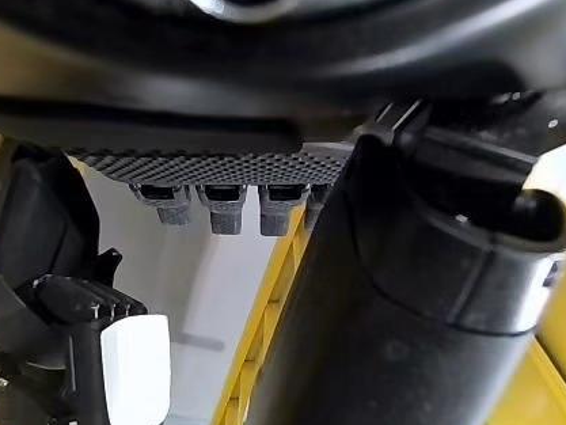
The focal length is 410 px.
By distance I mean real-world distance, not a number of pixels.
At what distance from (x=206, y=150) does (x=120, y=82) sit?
0.02m

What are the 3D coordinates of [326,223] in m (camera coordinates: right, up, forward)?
(0.007, -0.002, 0.069)

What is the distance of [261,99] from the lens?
56 millimetres

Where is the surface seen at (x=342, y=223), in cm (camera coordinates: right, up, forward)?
(0.9, -0.2, 6.7)

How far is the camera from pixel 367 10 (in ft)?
0.16

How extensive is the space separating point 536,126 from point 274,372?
0.194 ft

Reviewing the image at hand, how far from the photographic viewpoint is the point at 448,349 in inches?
2.51

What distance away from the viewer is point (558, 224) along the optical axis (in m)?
0.06

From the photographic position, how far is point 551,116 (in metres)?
0.06

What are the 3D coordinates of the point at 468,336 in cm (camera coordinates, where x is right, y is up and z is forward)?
(2.8, -1.9, 6.3)

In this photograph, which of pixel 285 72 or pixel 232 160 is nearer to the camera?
pixel 285 72

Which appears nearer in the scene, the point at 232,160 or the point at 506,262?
the point at 506,262

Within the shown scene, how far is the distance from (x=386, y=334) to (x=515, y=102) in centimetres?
3.7

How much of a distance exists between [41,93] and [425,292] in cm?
6.1

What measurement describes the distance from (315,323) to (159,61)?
46 mm

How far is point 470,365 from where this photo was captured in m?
0.06

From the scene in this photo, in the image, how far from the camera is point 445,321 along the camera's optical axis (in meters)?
0.06

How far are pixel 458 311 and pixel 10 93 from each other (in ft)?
0.23

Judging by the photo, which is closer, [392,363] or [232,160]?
[392,363]

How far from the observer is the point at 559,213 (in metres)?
0.06

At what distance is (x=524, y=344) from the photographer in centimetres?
6.7
